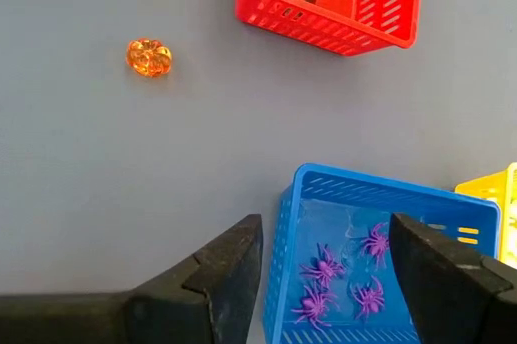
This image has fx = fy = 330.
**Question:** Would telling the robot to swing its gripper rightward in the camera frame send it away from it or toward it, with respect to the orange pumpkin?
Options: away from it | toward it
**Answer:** away from it

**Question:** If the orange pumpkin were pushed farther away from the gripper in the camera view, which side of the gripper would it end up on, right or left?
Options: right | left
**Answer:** left

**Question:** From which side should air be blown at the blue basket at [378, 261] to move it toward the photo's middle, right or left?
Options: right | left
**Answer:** right

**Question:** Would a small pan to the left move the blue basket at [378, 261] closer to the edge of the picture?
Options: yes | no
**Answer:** yes

